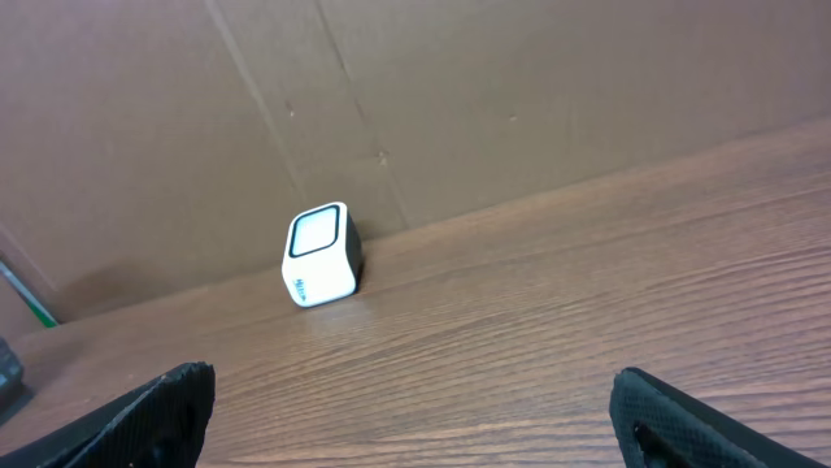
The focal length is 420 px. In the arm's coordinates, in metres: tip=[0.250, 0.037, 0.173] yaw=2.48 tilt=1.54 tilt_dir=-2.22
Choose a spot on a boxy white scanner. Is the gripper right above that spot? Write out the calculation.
Boxy white scanner: at (321, 258)
Spot straight below the gripper: below the picture
Error right in the picture ≈ -0.171 m
Error up in the picture ≈ 0.384 m
Picture right, in the arm's axes = (cos(yaw), sin(yaw)) = (cos(2.48), sin(2.48)) = (-0.789, 0.614)
Picture up, in the arm's axes = (-sin(yaw), cos(yaw)) = (-0.614, -0.789)
Move = error right · picture right + error up · picture up = -0.171 · (-0.789, 0.614) + 0.384 · (-0.614, -0.789) = (-0.101, -0.408) m
New position = tip + move = (0.250, 0.037) + (-0.101, -0.408) = (0.149, -0.371) m
Length of the move = √((-0.101)² + (-0.408)²) = 0.420 m
Lined up (within 0.02 m)? 0.420 ≥ 0.02, so no
